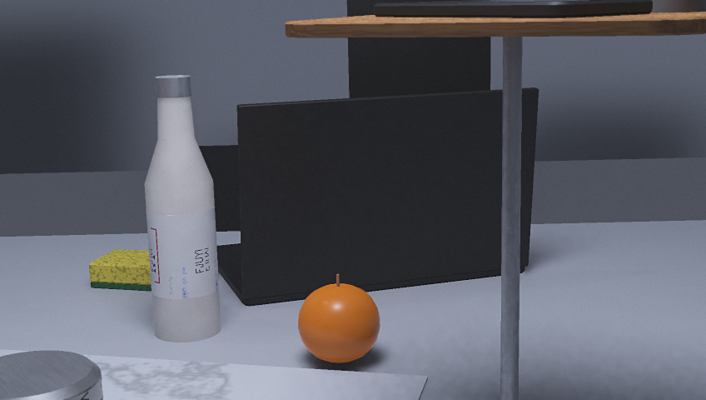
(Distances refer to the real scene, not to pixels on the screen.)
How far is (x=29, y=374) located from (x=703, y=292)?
0.704m

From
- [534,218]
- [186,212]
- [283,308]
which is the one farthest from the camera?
[534,218]

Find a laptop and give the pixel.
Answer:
[373, 192]

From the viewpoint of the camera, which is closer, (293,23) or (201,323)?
(293,23)

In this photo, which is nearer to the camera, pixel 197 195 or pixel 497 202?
pixel 197 195

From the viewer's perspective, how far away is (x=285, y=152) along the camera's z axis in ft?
3.087

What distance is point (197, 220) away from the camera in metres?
0.861

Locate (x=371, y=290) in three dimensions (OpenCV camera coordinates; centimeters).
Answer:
(1.9, 9.2, 101.2)

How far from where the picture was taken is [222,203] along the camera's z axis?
267.4cm

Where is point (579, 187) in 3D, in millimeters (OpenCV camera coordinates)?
(1046, -60, 4600)

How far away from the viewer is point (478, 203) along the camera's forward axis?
1.023m

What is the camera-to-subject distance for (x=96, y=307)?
982 millimetres

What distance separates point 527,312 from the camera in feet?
3.069

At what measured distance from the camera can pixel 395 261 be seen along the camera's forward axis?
3.317 ft

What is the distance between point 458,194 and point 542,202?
132.17 inches

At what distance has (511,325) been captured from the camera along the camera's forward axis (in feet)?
1.966

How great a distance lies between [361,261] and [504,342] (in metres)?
0.405

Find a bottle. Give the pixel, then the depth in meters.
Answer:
[181, 223], 0.856 meters

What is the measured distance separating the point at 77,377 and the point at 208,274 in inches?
15.01
